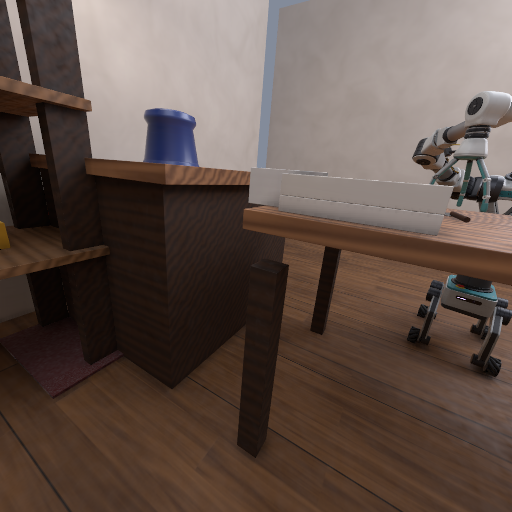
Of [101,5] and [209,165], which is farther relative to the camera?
[209,165]

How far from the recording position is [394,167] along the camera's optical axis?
115.69 inches

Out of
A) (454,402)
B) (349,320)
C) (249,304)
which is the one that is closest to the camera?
(249,304)

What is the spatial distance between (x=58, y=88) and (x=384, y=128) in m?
3.191

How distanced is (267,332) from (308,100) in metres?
3.523

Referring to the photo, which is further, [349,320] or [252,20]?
[252,20]

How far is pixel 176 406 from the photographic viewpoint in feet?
3.262

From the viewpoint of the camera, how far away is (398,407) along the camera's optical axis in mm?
1072

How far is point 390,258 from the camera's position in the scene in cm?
45.2

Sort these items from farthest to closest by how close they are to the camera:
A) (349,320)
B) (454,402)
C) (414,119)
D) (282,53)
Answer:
(282,53) > (414,119) > (349,320) > (454,402)

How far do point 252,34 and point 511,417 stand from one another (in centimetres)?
375.4

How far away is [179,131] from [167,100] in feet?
3.271

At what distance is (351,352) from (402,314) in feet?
2.432

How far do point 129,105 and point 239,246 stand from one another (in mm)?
1396

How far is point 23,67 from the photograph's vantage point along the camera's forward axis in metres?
1.242

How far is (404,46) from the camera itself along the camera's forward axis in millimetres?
2628

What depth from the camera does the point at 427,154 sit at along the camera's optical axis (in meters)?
1.043

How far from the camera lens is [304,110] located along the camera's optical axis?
129.89 inches

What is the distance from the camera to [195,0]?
6.522 ft

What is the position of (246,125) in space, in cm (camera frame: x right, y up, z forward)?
(-11.7, 160.5, 295.9)

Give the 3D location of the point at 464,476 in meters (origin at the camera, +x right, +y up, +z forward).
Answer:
(0.723, -0.765, 0.834)

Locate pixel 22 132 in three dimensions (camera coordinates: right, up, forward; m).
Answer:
(-1.084, 0.573, 1.116)

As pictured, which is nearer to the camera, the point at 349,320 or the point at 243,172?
the point at 243,172
